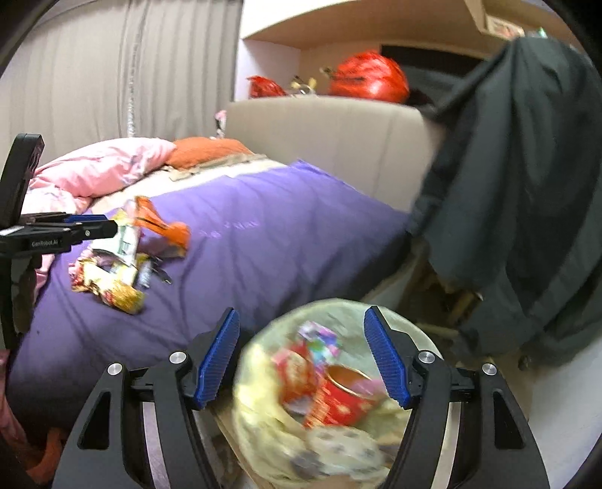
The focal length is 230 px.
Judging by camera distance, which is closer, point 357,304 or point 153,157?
point 357,304

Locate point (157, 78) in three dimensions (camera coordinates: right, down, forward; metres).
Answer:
(-1.310, -1.579, 1.351)

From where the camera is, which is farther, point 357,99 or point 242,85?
point 242,85

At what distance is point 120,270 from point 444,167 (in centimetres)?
73.2

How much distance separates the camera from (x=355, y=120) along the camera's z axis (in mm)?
715

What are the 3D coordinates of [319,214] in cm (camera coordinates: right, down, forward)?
(4.5, -9.4, 57.0)

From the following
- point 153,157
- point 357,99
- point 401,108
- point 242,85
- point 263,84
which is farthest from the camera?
point 242,85

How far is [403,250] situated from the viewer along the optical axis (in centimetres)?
62.8

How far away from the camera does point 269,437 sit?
5.47 inches

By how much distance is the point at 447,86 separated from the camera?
2.512 feet

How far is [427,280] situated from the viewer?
1.051 m

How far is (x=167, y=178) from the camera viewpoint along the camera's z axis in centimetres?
82.5

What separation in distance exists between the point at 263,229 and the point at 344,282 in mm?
208

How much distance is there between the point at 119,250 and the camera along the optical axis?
329mm

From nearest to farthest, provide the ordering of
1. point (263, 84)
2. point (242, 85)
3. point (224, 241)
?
point (224, 241), point (263, 84), point (242, 85)

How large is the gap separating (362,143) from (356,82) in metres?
0.296

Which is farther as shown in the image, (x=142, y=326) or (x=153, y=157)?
(x=153, y=157)

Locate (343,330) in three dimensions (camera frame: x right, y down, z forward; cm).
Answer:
(5.4, 10.0, 28.4)

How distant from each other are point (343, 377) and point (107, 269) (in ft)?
1.532

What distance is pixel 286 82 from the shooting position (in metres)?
1.514

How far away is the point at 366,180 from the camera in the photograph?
0.756 m

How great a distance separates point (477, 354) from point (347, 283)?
345 millimetres

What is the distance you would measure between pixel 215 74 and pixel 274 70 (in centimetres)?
77.2
